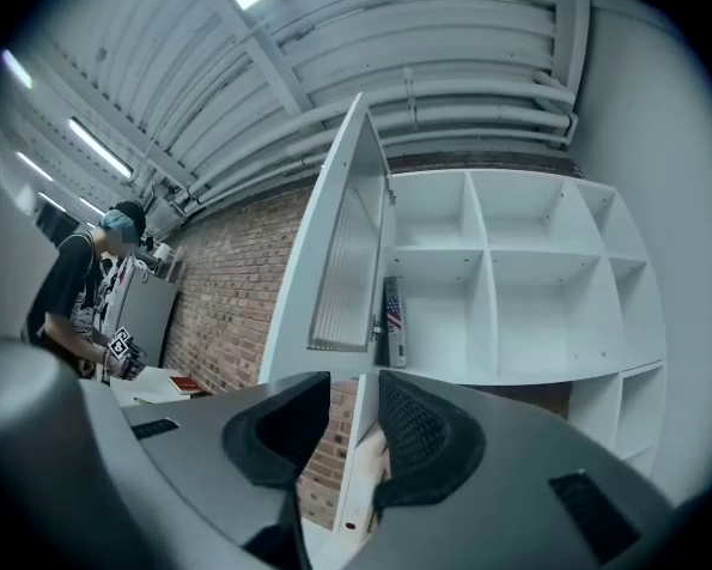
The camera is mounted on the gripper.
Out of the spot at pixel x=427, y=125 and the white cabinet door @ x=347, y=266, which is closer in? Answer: the white cabinet door @ x=347, y=266
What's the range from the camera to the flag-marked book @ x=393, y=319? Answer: 48.0 centimeters
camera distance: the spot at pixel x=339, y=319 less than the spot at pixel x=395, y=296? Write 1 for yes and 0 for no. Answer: 1
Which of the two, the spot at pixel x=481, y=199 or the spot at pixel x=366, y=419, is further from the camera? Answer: the spot at pixel x=481, y=199
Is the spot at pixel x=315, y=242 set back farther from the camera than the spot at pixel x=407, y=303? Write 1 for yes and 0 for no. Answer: 0
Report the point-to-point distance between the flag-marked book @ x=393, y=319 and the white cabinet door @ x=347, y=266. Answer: 25.6 centimeters
